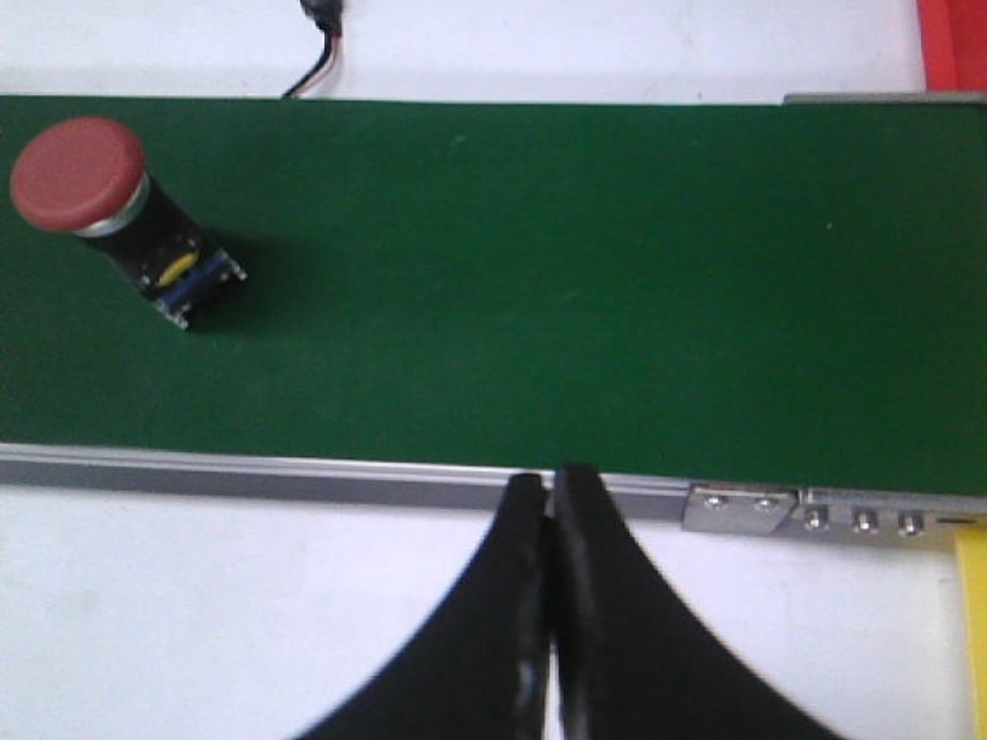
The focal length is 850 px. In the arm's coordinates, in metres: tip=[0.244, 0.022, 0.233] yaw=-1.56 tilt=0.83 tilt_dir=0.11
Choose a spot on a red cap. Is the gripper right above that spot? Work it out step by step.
Red cap: pixel (78, 172)
Going straight down, the gripper lands at: (626, 647)
Offset right in the picture ≈ -0.147 m
Offset up in the picture ≈ 0.123 m
Picture right, in the arm's axes = (cos(yaw), sin(yaw)) = (cos(-1.56), sin(-1.56)) = (0.011, -1.000)
Picture up, in the arm's axes = (-sin(yaw), cos(yaw)) = (1.000, 0.011)
Move = offset right · picture right + offset up · picture up = -0.147 · (0.011, -1.000) + 0.123 · (1.000, 0.011) = (0.121, 0.148) m
New position = tip + move = (0.244, 0.022) + (0.121, 0.148) = (0.365, 0.170) m
Distance to move = √(0.121² + 0.148²) = 0.191 m
Lined up (within 0.02 m)? 0.191 ≥ 0.02, so no
